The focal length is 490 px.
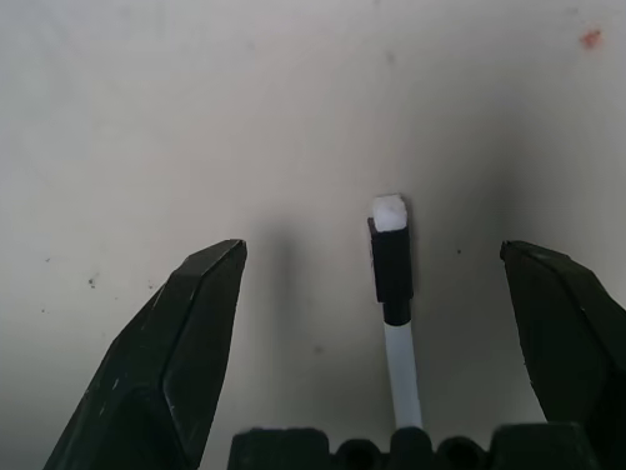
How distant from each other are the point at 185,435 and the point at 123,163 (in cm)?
9.0

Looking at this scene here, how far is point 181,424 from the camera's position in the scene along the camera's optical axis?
0.082 m

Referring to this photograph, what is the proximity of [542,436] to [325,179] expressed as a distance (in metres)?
0.098

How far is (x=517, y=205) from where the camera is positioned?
0.485 feet

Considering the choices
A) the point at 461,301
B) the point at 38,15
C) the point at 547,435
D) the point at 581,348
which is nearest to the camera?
the point at 547,435

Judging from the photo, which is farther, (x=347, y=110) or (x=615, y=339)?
(x=347, y=110)

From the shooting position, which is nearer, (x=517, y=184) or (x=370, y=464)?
(x=370, y=464)

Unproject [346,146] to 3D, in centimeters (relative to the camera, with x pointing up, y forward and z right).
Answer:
(2.6, 14.2, 1.0)

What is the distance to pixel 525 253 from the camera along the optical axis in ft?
0.368

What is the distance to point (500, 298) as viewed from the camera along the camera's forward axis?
0.522 ft

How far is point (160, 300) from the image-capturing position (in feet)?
0.304

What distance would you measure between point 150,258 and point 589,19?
0.475 feet

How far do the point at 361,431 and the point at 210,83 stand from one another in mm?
130

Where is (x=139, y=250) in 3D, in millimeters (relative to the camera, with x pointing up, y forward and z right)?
(-5, 155, -54)

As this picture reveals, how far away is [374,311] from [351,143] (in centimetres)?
5.6

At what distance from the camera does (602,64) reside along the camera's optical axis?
133mm

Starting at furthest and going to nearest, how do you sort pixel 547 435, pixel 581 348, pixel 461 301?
pixel 461 301 → pixel 581 348 → pixel 547 435

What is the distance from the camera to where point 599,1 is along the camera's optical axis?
127 mm

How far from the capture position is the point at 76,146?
143 millimetres

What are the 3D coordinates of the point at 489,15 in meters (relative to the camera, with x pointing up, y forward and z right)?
(0.059, 0.129, 0.048)

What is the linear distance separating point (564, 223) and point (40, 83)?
6.29 inches

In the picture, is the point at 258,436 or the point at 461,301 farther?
the point at 461,301

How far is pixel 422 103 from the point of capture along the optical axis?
138 millimetres
